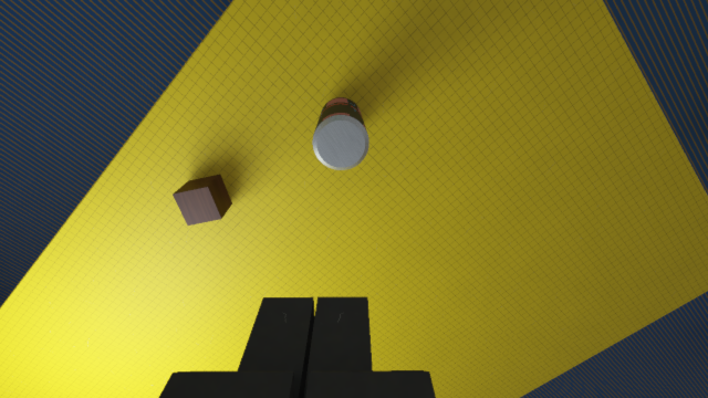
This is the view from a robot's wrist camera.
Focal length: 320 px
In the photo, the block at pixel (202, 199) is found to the left of the gripper.
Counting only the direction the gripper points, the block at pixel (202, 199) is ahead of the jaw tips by 30.1 cm.
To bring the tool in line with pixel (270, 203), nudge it left.
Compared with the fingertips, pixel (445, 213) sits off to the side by 15.0 cm to the right.
